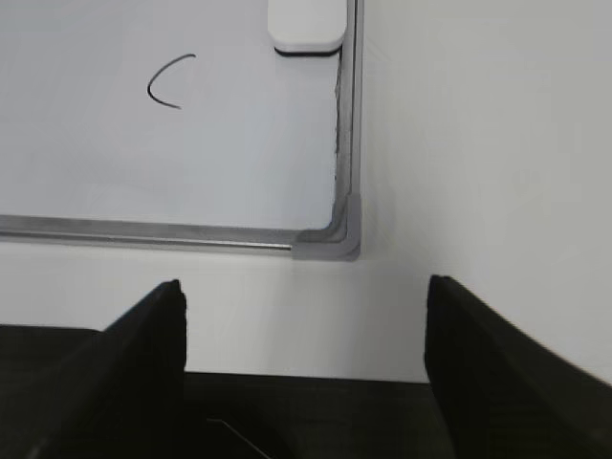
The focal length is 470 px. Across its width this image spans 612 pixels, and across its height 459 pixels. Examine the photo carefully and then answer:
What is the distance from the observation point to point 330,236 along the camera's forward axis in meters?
0.33

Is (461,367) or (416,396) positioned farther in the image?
(416,396)

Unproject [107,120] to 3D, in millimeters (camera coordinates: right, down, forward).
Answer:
(-163, -75, 384)

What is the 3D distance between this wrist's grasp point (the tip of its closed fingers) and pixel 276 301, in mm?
217

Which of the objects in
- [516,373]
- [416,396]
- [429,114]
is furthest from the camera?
[429,114]

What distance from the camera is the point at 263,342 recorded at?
324mm

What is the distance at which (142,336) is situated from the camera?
92 millimetres

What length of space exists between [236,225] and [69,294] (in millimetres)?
129

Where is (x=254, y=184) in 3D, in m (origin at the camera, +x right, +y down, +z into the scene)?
(-0.041, -0.021, 0.358)

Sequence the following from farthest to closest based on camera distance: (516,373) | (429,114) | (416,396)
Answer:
(429,114), (416,396), (516,373)

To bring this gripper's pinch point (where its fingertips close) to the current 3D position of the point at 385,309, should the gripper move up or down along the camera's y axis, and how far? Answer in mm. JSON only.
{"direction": "down", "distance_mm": 43}

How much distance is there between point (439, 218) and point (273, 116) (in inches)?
6.01

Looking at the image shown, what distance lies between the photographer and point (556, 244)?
343mm

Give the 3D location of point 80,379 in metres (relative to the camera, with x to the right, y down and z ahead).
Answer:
(-0.037, 0.027, 0.076)

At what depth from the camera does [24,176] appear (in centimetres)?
36.8

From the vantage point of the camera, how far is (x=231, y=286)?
0.34 meters

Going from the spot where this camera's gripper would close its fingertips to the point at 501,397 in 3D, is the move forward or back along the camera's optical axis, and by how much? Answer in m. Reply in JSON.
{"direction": "back", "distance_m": 0.042}

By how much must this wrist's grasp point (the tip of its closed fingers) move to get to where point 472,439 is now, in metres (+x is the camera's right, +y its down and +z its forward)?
(0.033, 0.019, -0.029)

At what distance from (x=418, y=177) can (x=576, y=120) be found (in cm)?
13.8

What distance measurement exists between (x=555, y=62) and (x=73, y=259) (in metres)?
0.42

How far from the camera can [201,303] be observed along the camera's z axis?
1.100 feet

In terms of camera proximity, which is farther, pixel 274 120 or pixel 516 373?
pixel 274 120

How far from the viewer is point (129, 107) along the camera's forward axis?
1.271 ft

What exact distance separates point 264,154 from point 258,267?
0.291 ft

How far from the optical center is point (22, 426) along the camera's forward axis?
0.06 meters

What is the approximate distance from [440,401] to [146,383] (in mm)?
65
